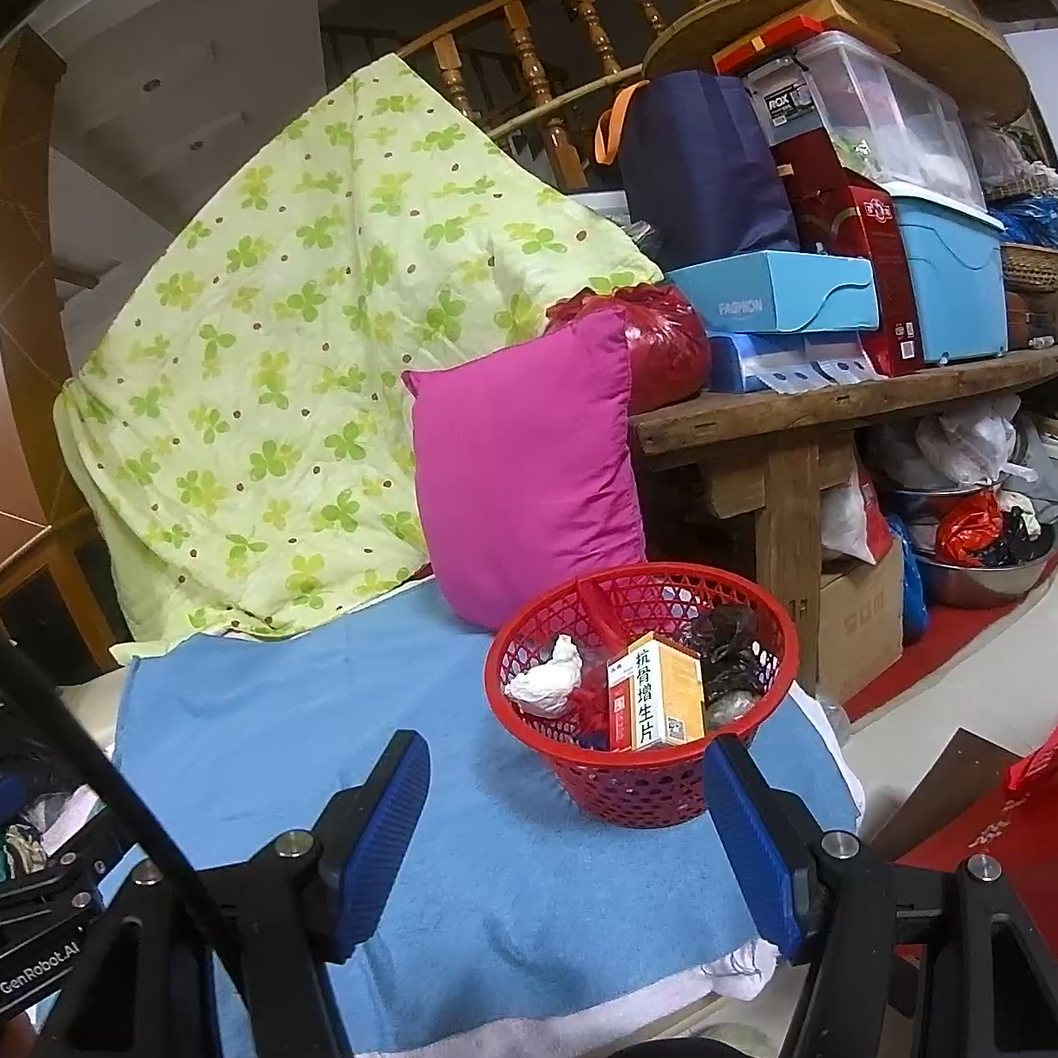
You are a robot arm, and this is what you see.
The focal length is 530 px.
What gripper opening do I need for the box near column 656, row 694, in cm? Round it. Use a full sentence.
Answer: The estimated width of the box near column 656, row 694 is 6 cm.
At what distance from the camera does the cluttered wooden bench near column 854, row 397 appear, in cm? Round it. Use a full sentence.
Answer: The cluttered wooden bench near column 854, row 397 is at a depth of 60 cm.
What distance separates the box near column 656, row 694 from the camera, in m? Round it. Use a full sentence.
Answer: Looking through the camera, the box near column 656, row 694 is about 0.32 m away.
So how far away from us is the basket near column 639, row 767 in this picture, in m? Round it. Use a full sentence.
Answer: The camera is separated from the basket near column 639, row 767 by 0.30 m.
